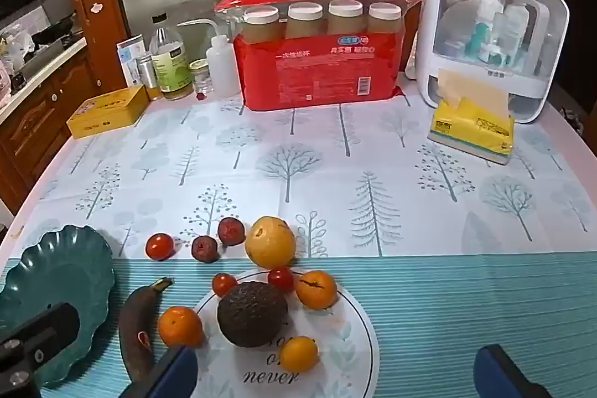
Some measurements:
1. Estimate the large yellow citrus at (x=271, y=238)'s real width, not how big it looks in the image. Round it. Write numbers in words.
two inches
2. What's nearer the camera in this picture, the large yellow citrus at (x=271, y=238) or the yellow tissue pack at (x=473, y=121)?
the large yellow citrus
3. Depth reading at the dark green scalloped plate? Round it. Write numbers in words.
fourteen inches
